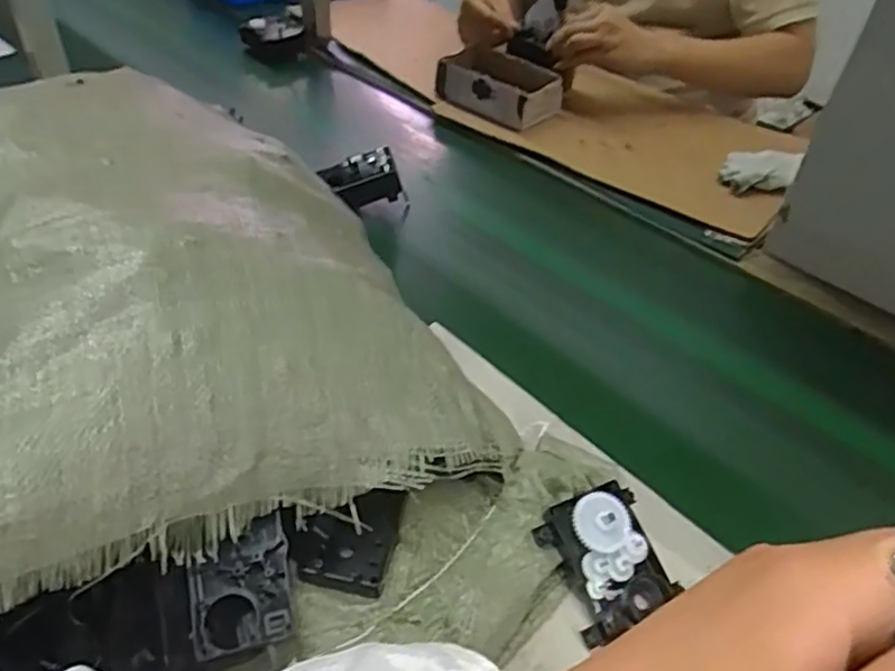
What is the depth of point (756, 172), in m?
0.98
